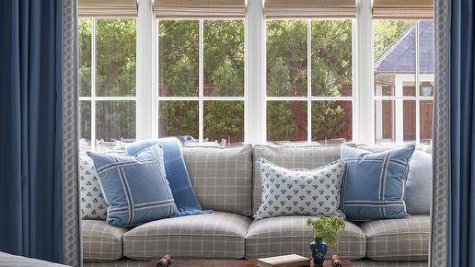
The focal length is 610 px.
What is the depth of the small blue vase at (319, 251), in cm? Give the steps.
Edges: (318, 236), (318, 266)
Actual size: about 14.0 cm
Size in pixels = 266 - 236 = 30 px
Distance from the camera = focal length * actual size / size in pixels = 610 * 14.0 / 30 = 284.7 cm
